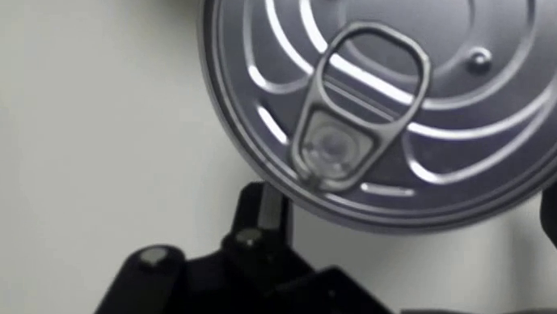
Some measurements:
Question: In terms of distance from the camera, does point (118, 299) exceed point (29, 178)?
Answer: no

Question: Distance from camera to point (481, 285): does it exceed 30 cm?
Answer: no

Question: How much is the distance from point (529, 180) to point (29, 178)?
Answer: About 19.6 cm, straight-line.

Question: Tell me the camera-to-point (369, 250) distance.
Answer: Looks like 20.0 cm.

